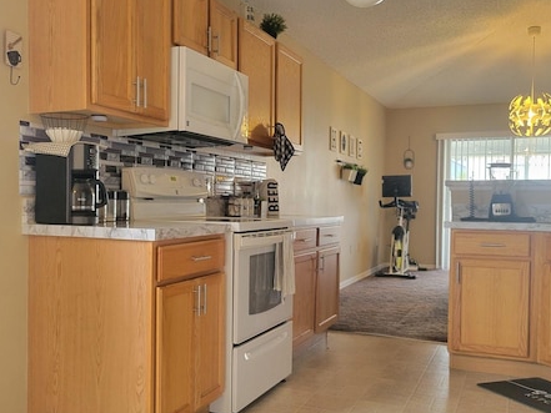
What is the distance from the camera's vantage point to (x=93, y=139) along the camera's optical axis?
2.62 meters

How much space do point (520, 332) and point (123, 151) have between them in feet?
8.20

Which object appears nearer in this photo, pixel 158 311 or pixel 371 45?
pixel 158 311

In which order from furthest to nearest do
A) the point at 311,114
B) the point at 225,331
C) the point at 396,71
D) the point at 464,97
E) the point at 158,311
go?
the point at 464,97 → the point at 396,71 → the point at 311,114 → the point at 225,331 → the point at 158,311

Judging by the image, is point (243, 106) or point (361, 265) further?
point (361, 265)

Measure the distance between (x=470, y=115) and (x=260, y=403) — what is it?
6735mm

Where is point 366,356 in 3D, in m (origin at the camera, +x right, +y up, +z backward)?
(0.60, -0.99, -3.72)

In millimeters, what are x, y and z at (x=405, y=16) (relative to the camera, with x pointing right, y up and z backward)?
(1100, 1618, -4876)

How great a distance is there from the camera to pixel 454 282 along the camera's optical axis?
11.5 ft

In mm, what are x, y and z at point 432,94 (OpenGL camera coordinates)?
(2213, 1588, -8097)

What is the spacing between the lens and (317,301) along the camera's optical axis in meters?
3.73

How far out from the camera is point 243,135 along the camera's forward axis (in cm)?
332

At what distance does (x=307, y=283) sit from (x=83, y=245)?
177cm

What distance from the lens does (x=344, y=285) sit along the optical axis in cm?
660

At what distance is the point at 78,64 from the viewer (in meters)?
2.14

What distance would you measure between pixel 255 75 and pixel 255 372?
1847mm

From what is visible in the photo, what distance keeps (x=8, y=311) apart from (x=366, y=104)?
6.21 meters

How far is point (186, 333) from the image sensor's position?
2247mm

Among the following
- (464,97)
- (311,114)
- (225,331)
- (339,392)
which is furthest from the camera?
(464,97)

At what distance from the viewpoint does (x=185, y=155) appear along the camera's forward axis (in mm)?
3430

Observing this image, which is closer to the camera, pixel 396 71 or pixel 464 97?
pixel 396 71

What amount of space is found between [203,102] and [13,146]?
103 cm

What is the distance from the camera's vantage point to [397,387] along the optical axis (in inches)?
122
